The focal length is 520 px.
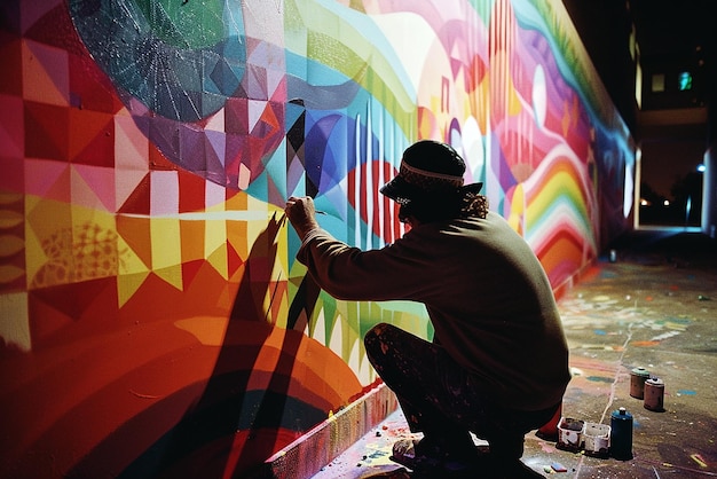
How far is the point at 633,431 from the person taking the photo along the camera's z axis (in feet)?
10.2

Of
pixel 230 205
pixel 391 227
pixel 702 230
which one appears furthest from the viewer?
pixel 702 230

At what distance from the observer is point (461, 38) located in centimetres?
427

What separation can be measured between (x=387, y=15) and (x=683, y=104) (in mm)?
33861

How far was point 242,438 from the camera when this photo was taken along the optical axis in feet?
7.00

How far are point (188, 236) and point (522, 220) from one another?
5038 millimetres

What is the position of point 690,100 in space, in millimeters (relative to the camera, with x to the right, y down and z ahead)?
(19055, -7997, 30141)

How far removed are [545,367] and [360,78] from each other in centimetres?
176

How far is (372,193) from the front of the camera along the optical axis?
3.12 m

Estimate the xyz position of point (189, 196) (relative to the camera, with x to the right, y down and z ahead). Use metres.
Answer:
(-0.61, -0.15, 1.88)

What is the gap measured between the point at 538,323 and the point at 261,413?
1.22 metres

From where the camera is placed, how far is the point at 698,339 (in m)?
5.18

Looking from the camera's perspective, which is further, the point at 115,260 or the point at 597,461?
the point at 597,461

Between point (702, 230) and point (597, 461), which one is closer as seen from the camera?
point (597, 461)

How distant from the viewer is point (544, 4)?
7082 millimetres

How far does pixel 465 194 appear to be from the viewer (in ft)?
7.34

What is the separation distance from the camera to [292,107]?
7.79 ft

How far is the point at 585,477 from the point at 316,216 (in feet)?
5.98

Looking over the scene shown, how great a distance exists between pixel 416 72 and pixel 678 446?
2706mm

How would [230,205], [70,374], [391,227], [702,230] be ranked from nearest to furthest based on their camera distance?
1. [70,374]
2. [230,205]
3. [391,227]
4. [702,230]

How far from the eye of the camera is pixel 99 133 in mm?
1578

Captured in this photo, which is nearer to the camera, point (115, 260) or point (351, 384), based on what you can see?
point (115, 260)

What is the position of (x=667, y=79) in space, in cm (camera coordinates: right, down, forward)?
(1896, -982, 3222)
